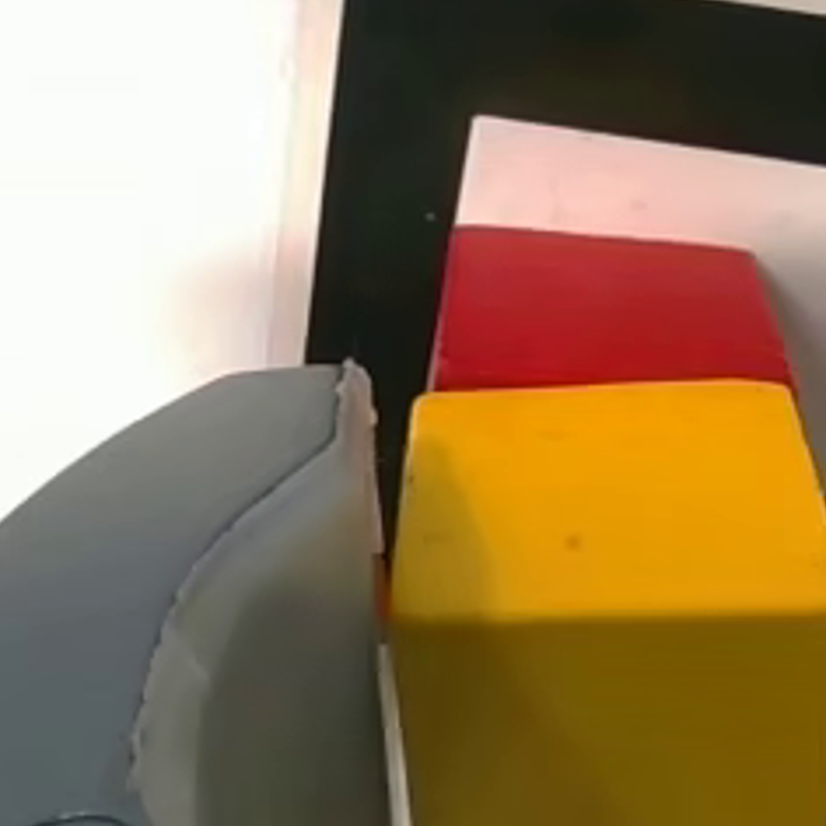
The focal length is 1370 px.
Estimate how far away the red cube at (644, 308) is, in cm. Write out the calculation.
Actual size ≈ 4.0 cm
Endpoints: (442, 308), (775, 308)
Size in the image = 775 - 442 = 333 px
Distance = focal length * actual size / size in the image = 1370 * 4.0 / 333 = 16.5 cm
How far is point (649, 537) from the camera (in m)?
0.124
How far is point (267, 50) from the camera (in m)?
0.172
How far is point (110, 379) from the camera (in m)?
0.202
